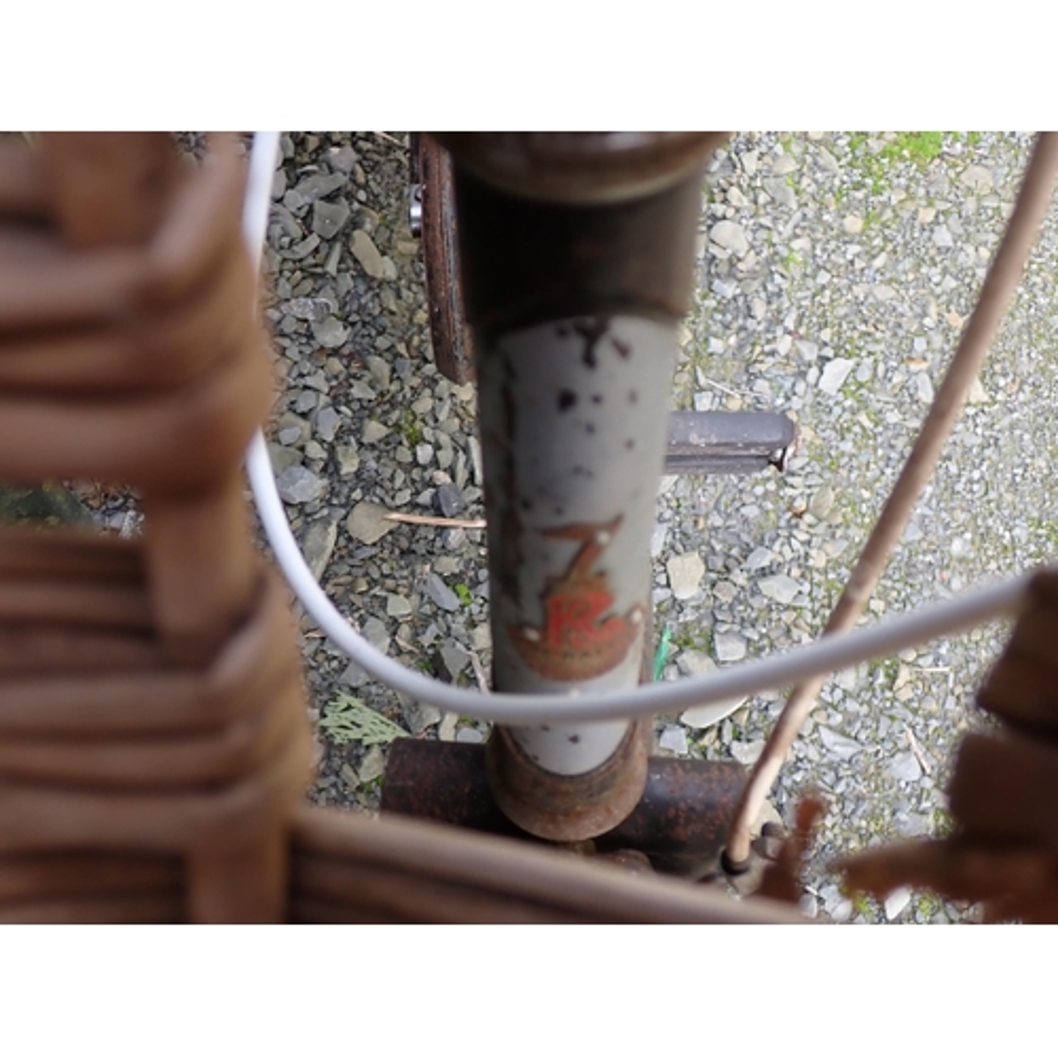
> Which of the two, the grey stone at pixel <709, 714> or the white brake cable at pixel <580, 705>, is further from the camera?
The grey stone.
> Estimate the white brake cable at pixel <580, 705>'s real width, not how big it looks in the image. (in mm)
5 millimetres.
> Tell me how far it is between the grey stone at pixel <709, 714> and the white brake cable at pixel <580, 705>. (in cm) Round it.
59 centimetres.
